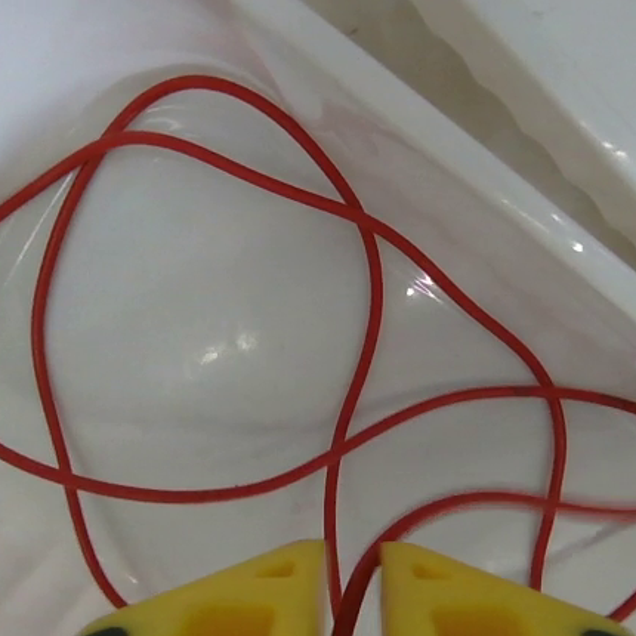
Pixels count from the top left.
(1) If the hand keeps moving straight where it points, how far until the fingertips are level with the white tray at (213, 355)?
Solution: 73 millimeters.
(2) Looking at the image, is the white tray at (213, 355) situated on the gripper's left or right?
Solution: Left.
